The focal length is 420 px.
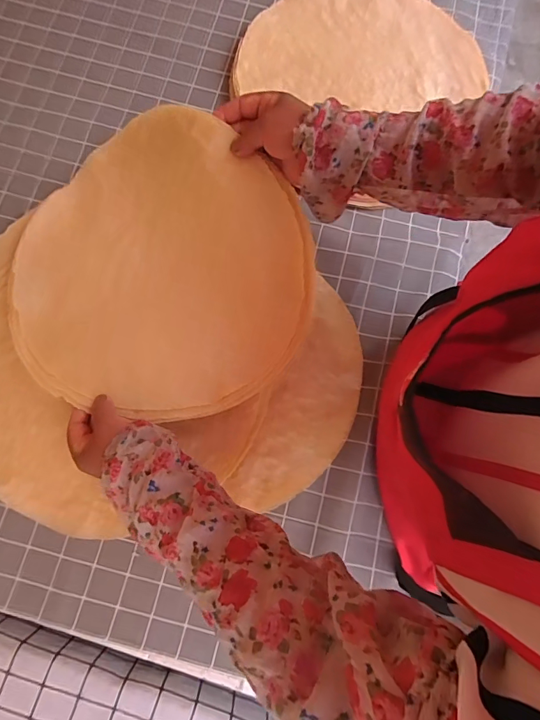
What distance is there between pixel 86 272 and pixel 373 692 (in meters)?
0.48

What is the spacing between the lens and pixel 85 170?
0.52 metres

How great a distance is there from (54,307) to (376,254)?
1.350ft

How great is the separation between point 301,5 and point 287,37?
0.06 m

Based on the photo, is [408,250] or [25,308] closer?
[25,308]

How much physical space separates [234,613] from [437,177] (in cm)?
39.4

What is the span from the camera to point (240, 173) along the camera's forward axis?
17.66 inches

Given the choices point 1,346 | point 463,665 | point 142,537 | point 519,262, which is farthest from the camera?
point 1,346

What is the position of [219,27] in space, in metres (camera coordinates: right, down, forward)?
(-0.079, -0.513, 0.626)

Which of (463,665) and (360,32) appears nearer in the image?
(463,665)

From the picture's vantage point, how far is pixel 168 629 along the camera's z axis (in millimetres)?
469

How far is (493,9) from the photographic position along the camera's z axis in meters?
0.67

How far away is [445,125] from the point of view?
354mm

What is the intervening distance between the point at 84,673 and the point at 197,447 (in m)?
0.28

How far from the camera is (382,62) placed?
61.4cm

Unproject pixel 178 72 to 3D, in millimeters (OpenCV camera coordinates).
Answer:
(-139, -431, 607)

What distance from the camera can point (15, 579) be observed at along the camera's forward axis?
0.47 meters

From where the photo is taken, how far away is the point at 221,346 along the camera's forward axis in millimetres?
484

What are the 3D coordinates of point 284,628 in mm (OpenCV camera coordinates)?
(8, 176, 281)

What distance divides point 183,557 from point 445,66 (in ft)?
2.41

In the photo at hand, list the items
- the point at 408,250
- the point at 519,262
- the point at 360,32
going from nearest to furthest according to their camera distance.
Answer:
the point at 519,262, the point at 408,250, the point at 360,32

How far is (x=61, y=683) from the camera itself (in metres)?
0.47

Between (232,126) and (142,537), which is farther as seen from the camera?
(232,126)
